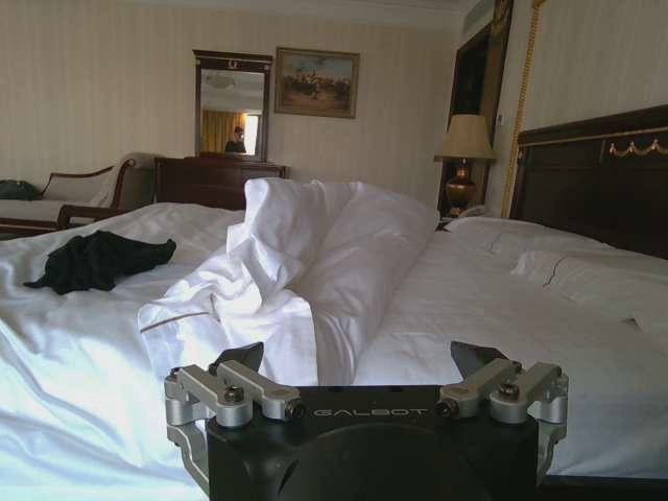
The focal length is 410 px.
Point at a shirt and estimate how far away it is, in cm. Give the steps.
Position in the image: (99, 260)
Endpoints: (44, 266), (173, 254)
Size in pixels = sqrt((173 - 44)**2 + (266 - 254)**2) = 130 px
True size ~ 28.4 cm
Depth = focal length * true size / size in pixels = 410 * 28.4 / 130 = 89.6 cm
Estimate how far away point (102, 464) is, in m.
0.601
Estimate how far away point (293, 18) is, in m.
3.865
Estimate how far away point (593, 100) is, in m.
1.901
